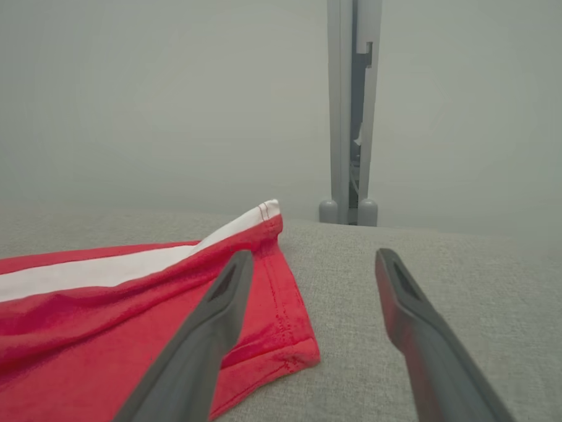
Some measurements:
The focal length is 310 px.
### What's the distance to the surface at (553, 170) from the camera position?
0.460 meters

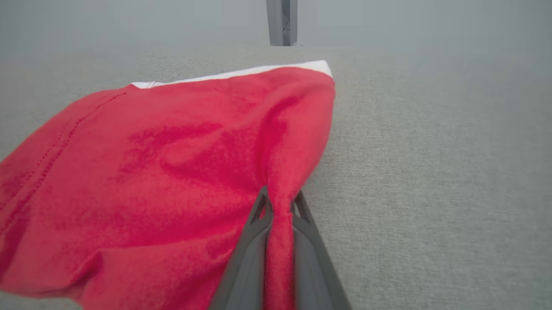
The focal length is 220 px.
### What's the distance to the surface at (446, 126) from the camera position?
0.185 meters

